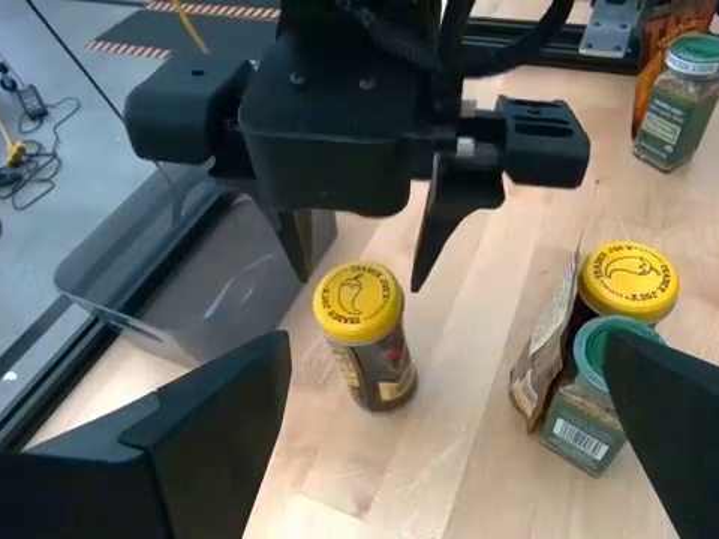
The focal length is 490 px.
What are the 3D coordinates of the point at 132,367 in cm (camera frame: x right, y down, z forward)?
(-17.8, 7.8, 39.6)

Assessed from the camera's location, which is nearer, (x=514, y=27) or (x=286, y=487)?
(x=286, y=487)

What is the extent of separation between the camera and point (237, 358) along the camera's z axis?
9.0 cm

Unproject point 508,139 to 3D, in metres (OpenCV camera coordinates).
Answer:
(0.055, -0.048, 0.175)

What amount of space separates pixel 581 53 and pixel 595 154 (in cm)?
16.1

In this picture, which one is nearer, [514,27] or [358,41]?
[358,41]

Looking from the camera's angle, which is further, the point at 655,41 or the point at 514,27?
the point at 514,27

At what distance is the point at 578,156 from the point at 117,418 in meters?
0.16

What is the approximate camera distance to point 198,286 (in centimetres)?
43.8

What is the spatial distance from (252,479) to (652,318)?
0.709 ft

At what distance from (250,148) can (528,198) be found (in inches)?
13.68

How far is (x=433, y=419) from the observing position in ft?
1.05

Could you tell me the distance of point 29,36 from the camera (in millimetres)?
3157

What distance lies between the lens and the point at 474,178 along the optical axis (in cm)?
19.6

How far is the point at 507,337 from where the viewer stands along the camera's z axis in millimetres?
350

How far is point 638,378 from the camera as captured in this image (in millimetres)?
87

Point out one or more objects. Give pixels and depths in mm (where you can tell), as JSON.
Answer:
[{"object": "yellow-lidded jar", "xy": [628, 285], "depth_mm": 236}, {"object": "green-lidded jar", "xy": [598, 391]}, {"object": "orange-brown packet", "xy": [545, 352], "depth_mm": 249}]

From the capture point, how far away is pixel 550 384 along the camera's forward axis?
248mm
